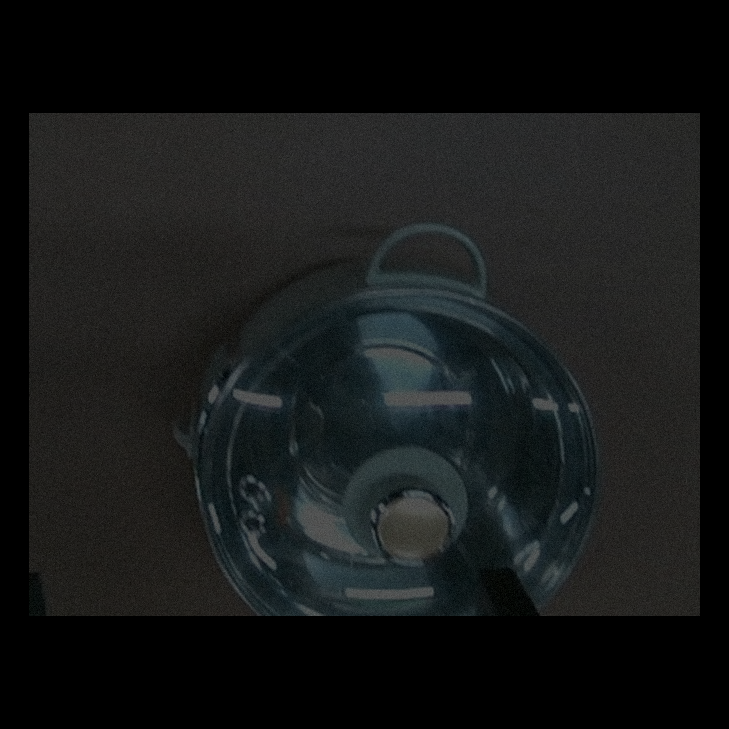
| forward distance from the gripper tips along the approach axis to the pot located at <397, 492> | 9 inches |
